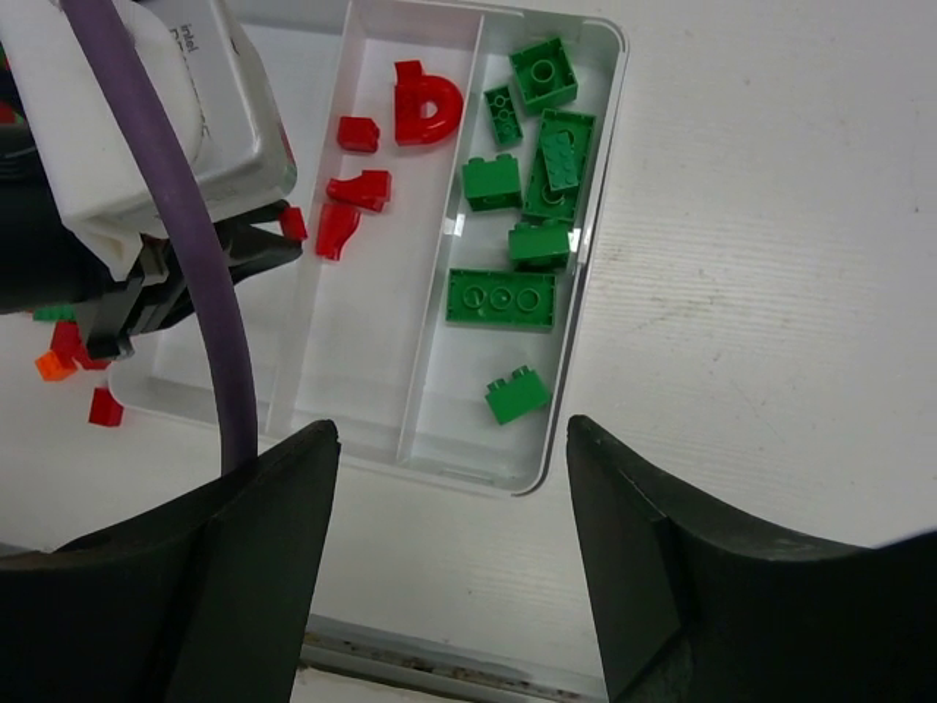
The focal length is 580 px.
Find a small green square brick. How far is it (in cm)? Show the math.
Pixel: (535, 248)
Endpoints: (508, 246), (570, 246)
Size in the image = 570 − 508 = 62 px
Physical size ≈ 3.2 cm
Depth = focal length × physical size / size in the image = 580 × 3.2 / 62 = 29.9 cm
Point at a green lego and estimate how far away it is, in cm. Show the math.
Pixel: (502, 299)
Endpoints: (448, 296), (555, 302)
Size in the image = √((555 − 448)² + (302 − 296)²) = 107 px
Physical size ≈ 6.3 cm
Depth = focal length × physical size / size in the image = 580 × 6.3 / 107 = 34.1 cm
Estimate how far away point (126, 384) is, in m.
0.359
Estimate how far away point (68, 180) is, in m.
0.118
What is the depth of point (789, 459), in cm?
33.8
